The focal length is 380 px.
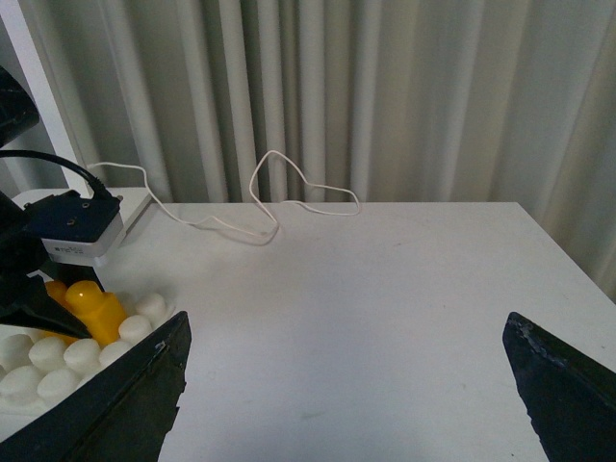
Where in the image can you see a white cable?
(273, 151)

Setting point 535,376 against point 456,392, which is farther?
point 456,392

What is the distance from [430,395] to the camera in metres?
0.30

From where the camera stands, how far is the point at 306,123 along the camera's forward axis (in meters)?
0.56

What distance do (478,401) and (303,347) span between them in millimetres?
149

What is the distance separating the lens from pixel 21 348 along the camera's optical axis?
1.047 ft

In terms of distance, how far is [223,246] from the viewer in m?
0.49

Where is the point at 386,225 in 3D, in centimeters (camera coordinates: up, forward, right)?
(1.4, 53.0, 10.8)

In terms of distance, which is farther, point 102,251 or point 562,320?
point 562,320

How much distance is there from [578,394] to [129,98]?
612 mm

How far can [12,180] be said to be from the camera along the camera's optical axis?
25.70 inches

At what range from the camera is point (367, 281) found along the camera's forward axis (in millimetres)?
427

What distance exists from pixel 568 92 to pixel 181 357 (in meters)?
0.63

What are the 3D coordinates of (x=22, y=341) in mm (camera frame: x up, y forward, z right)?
(-91, 326, -245)

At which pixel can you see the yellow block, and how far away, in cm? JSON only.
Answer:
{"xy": [89, 308], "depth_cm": 29.6}

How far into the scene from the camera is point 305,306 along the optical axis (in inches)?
15.56

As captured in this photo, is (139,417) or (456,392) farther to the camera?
(456,392)

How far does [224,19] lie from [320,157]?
22.2cm

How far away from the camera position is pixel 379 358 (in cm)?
33.6
